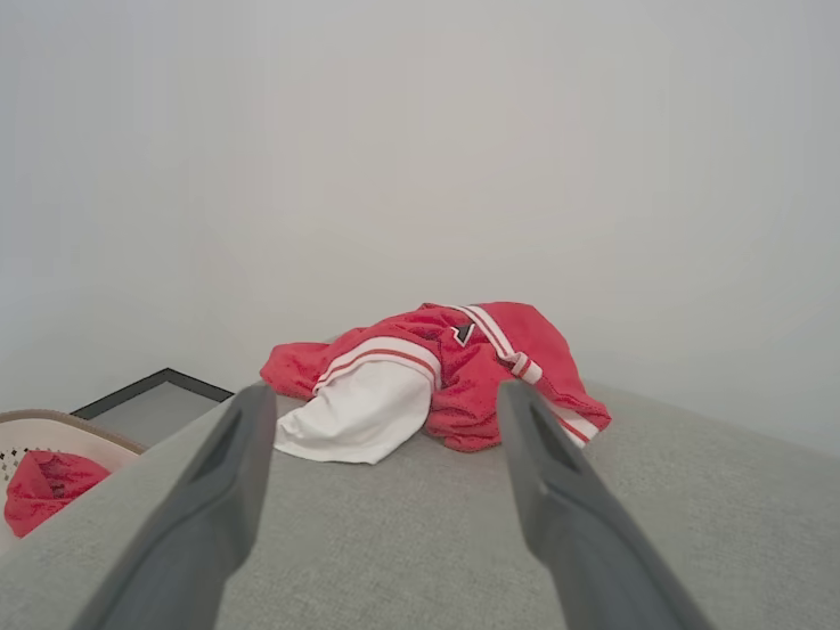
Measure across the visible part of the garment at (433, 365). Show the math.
Real size ≈ 9.3 cm
Opposite edges: (428, 303), (439, 437)
Size in pixels = √((439 - 428)² + (437 - 303)²) = 134 px
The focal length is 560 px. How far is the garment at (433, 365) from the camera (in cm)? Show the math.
Distance from the camera = focal length · real size / size in pixels = 560 · 9.3 / 134 = 38.9 cm
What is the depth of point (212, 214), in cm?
92.7
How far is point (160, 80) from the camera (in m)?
0.87
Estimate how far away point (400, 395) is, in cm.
36.6
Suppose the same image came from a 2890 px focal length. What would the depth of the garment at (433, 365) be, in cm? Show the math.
Distance from the camera = focal length · real size / size in pixels = 2890 · 9.3 / 134 = 200.6 cm
